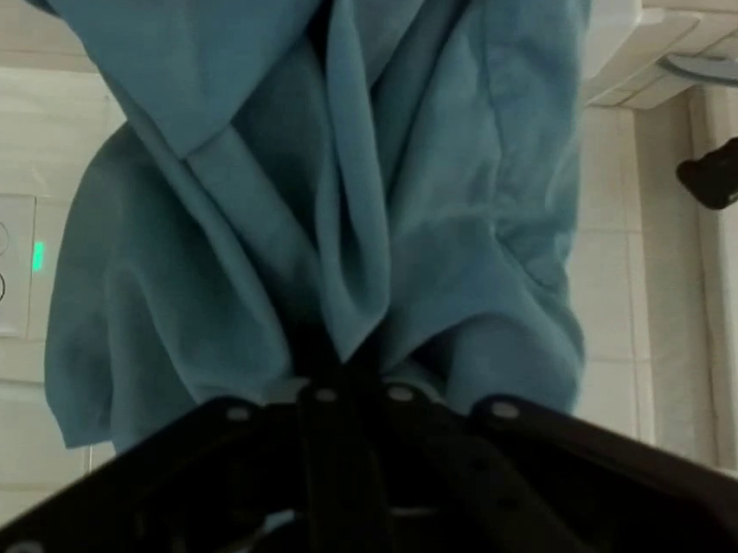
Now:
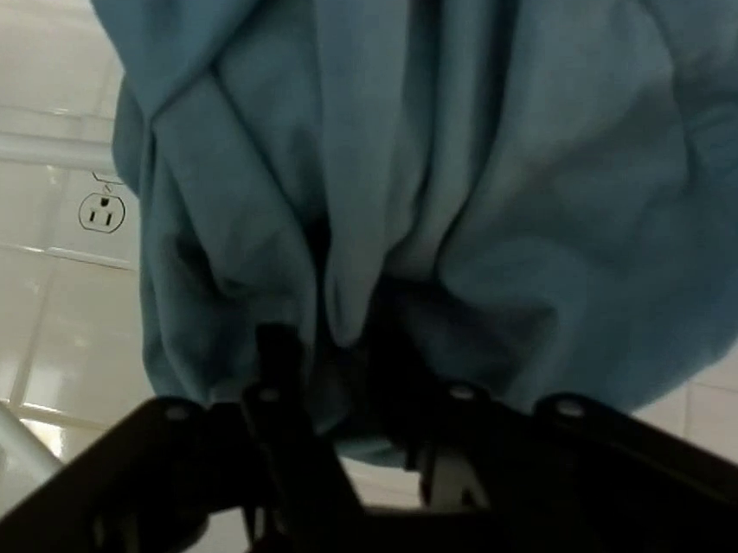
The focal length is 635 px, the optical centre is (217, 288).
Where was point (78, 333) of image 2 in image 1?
out of view
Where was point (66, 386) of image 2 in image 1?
out of view
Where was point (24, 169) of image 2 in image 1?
out of view
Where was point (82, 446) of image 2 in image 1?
[2, 506]
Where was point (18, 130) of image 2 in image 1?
out of view
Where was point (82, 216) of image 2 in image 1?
out of view
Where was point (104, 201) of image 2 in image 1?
out of view
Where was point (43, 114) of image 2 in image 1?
out of view
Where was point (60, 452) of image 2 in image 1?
out of view
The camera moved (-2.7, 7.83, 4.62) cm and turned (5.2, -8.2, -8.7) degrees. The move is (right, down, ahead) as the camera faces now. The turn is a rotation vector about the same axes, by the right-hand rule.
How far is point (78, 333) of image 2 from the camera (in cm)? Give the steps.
Same point in image 1: out of view, so can't triangulate
Estimated depth ≈ 45.0 cm
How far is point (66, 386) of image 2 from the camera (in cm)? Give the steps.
Same point in image 1: out of view, so can't triangulate
Estimated depth ≈ 44.2 cm
